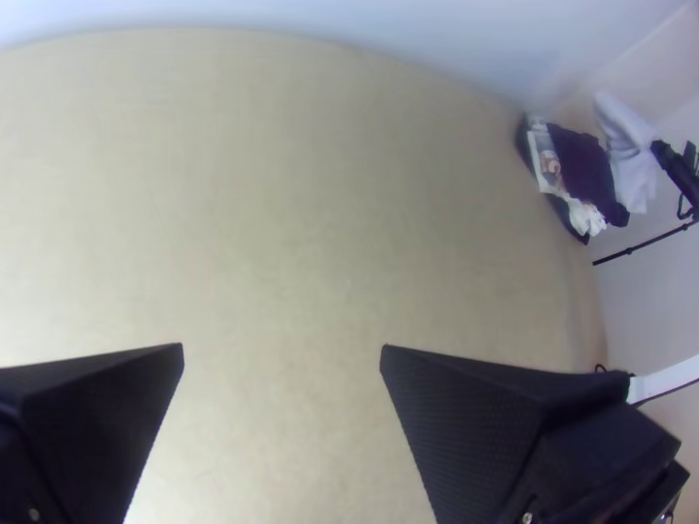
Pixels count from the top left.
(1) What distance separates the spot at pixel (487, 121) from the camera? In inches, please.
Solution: roughly 22.8 in
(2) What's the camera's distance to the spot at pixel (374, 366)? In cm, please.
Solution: roughly 29.9 cm
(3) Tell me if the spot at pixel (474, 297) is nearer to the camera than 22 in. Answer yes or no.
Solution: yes
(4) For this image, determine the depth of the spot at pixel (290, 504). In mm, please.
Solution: roughly 224 mm
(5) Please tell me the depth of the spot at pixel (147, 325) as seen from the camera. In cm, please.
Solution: roughly 21.3 cm
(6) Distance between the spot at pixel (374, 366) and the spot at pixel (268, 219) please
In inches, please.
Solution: roughly 6.5 in
